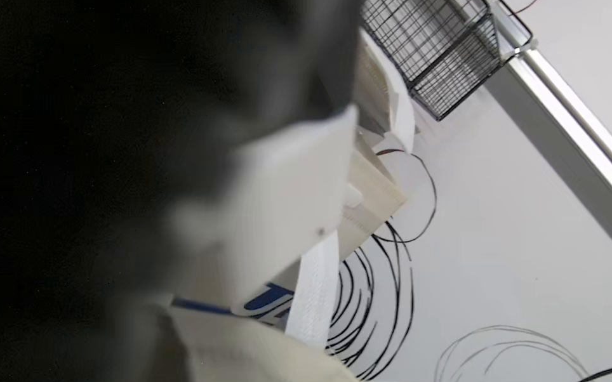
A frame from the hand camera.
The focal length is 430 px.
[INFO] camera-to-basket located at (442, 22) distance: 20.6 inches
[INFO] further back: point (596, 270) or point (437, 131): point (437, 131)
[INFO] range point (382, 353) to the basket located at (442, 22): 15.8 inches
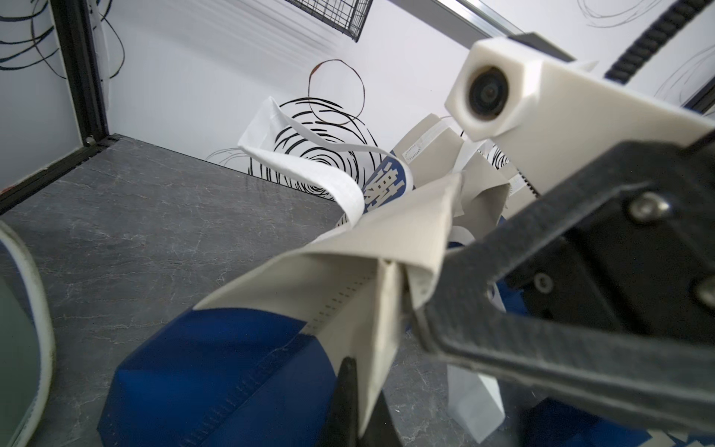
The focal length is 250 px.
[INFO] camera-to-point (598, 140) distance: 3.8 inches
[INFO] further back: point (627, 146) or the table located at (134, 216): the table located at (134, 216)
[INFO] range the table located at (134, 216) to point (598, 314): 19.1 inches
